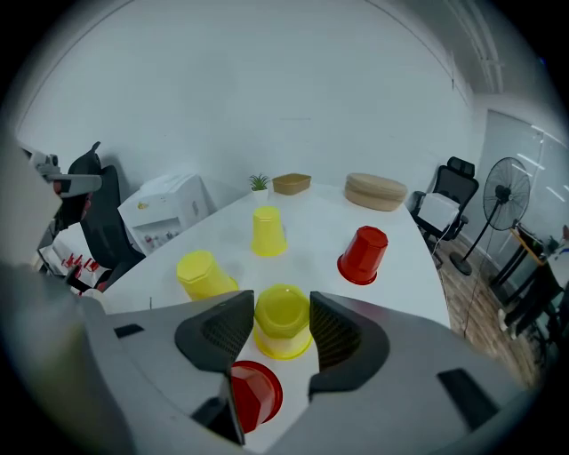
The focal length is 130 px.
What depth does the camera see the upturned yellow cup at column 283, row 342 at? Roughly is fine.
~4 in
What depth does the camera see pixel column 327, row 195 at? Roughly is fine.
~20 in
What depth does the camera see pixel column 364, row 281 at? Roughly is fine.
~8 in
